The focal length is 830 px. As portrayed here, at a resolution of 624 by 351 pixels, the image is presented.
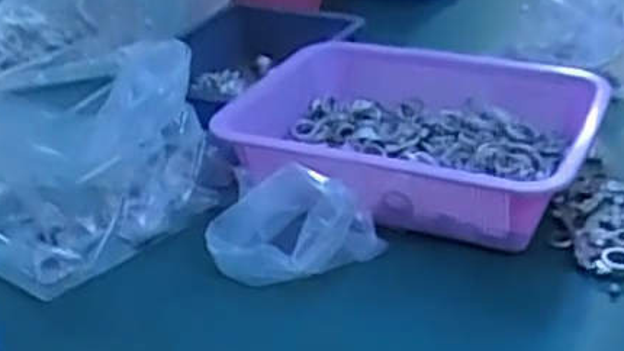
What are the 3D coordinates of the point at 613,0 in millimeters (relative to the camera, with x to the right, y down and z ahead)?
(271, -158, 738)

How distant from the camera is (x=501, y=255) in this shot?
0.615 meters

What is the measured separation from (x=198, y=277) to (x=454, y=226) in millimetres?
208

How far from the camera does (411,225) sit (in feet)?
2.182

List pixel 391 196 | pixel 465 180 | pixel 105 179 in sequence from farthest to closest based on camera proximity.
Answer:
pixel 105 179 > pixel 391 196 > pixel 465 180

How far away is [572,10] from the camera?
28.94 inches

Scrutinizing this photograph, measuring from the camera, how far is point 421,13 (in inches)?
39.16

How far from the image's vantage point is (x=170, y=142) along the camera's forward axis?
2.441 feet

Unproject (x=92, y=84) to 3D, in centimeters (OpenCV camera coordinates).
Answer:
(-20.6, -8.5, 78.2)

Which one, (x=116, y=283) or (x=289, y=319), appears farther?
(x=116, y=283)

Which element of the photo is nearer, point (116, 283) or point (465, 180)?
point (465, 180)

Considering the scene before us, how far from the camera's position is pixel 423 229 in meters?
0.659

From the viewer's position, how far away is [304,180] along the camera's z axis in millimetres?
613

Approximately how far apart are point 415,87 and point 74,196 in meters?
0.309

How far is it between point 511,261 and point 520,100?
139 mm

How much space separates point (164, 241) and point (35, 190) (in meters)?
0.113

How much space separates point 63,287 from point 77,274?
0.016 meters

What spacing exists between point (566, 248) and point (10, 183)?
44.3cm

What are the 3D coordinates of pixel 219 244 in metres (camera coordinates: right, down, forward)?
(-0.070, 0.052, 0.629)

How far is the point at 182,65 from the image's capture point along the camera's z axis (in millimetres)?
728

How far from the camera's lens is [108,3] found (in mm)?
1089

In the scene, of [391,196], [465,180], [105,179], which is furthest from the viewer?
[105,179]

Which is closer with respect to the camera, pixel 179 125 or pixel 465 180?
pixel 465 180
